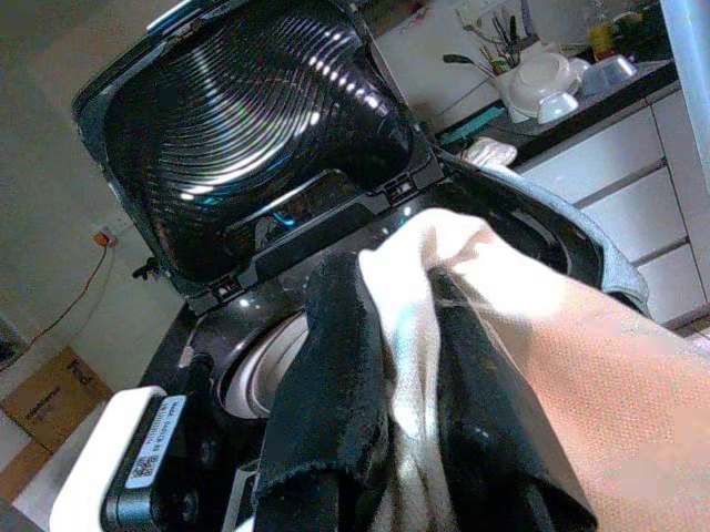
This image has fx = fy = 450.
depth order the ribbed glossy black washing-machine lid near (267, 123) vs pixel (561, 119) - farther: pixel (561, 119)
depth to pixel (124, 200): 28.4 inches
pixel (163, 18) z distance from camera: 27.0 inches
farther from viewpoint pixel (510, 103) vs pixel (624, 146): pixel (510, 103)
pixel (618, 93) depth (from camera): 38.5 inches
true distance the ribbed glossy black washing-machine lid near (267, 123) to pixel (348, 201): 6.8 inches
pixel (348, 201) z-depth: 28.6 inches
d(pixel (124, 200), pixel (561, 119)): 36.9 inches
